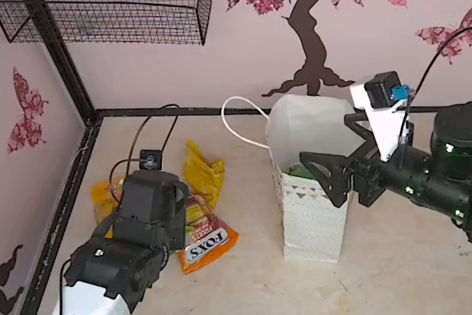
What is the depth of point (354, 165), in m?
0.531
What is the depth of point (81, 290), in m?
0.496
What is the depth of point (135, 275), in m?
0.521
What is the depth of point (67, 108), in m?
1.200
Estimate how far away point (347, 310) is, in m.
0.905
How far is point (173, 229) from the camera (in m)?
0.703
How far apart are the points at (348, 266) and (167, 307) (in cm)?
36.5
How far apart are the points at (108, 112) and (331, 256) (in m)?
0.722
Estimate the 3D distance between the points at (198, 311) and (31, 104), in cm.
57.3
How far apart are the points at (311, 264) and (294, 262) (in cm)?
3.4
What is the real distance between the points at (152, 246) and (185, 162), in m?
0.486
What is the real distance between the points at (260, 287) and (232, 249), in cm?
10.2
